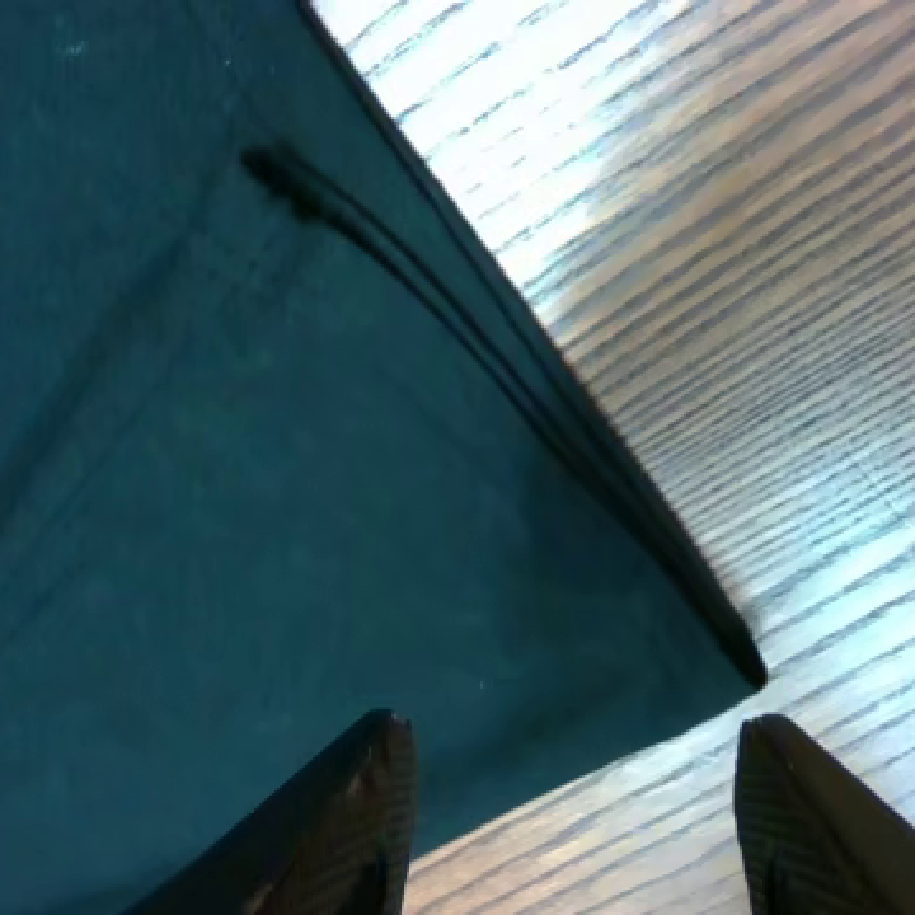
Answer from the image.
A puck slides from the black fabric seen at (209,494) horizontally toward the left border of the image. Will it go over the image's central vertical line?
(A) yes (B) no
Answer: B
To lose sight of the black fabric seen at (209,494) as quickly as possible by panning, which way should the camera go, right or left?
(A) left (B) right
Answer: B
